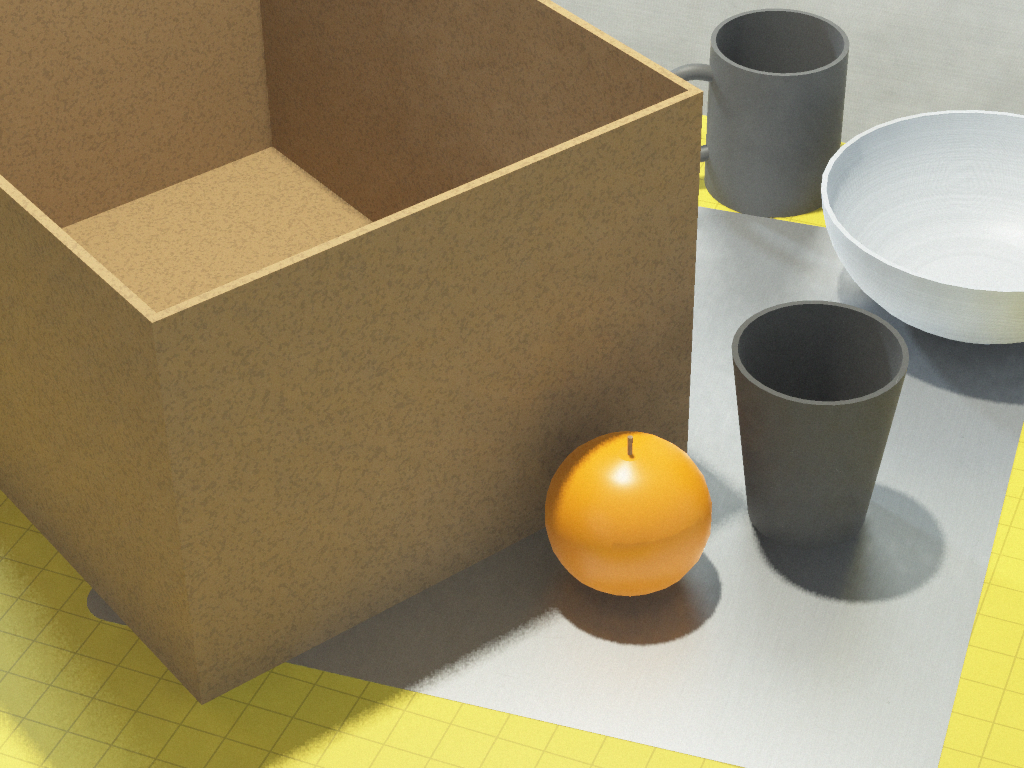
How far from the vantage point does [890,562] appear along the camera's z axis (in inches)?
45.42

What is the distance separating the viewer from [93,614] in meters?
1.130

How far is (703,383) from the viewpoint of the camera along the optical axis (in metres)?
1.273

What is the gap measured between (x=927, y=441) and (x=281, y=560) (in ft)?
1.213

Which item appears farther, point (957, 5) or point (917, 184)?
point (957, 5)

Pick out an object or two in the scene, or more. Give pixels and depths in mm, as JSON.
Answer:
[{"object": "cup", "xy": [811, 441], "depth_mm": 1108}]

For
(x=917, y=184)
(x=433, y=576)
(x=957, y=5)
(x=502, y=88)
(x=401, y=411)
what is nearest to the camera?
(x=401, y=411)

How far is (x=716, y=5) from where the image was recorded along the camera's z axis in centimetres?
176.4

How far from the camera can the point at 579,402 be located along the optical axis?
114.6 centimetres

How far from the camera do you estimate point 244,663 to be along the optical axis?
3.558 feet

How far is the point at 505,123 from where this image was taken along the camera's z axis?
4.049ft

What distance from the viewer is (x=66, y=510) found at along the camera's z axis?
1131mm

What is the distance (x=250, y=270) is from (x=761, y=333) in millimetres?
349

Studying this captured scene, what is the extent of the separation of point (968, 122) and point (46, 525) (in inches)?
23.15

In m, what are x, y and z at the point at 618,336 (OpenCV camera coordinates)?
(0.053, -0.023, 1.140)

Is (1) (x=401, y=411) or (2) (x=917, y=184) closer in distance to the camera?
(1) (x=401, y=411)

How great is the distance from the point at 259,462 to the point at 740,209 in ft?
1.569

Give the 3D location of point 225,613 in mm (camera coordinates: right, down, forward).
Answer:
(-131, 105, 1059)
